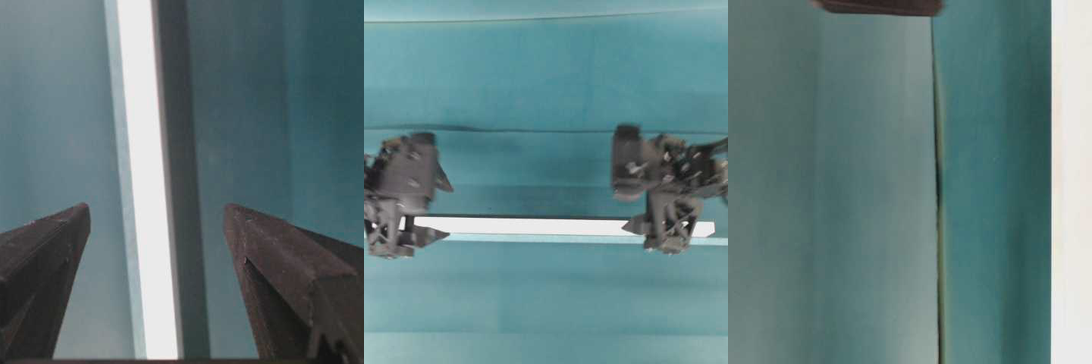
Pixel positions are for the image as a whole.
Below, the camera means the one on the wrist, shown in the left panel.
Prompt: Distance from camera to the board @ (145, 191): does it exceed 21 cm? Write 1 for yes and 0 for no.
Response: 1

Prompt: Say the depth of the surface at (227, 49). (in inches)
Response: about 10.3 in

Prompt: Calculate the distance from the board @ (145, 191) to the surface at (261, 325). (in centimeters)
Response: about 15.6 cm

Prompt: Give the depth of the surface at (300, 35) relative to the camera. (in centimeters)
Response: about 25.9 cm

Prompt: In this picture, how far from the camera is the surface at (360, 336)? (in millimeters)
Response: about 74 mm

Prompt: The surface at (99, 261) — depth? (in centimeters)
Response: about 27.6 cm

